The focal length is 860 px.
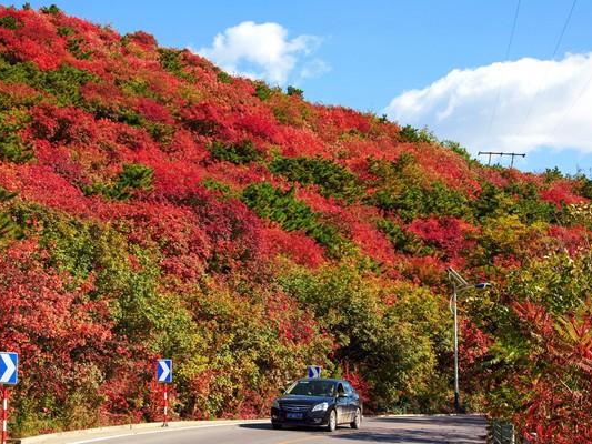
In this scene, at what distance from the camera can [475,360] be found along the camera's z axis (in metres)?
45.6

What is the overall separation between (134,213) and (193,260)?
10.5ft

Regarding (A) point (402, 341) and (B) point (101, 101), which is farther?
(B) point (101, 101)

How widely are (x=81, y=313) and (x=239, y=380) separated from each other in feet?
26.7

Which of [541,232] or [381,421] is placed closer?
[381,421]

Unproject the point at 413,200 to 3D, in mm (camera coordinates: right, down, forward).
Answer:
(8441, -1553, 61608)

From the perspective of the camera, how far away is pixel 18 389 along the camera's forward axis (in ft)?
66.2

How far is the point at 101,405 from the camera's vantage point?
2217cm

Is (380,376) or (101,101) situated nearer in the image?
(380,376)

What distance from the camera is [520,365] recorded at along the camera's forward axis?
11.8 meters

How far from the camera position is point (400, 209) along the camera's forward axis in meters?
60.3

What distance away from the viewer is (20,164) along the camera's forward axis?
34.9 m

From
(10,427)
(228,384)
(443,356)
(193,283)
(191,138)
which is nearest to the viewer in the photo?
(10,427)

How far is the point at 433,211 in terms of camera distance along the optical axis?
2426 inches

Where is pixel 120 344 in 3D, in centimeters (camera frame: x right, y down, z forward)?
(-486, 340, 2384)

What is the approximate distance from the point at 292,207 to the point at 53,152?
13.6 m

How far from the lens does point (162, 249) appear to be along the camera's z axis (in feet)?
112

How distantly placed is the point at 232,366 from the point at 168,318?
3892 millimetres

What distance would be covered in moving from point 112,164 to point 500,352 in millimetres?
31109

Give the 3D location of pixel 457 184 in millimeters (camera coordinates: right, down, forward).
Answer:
(13285, -3069, 70861)

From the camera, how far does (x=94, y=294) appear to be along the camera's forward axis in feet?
81.6

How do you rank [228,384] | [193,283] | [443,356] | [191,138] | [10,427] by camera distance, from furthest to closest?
[191,138] > [443,356] > [193,283] > [228,384] > [10,427]

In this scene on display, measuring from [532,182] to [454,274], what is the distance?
38681mm
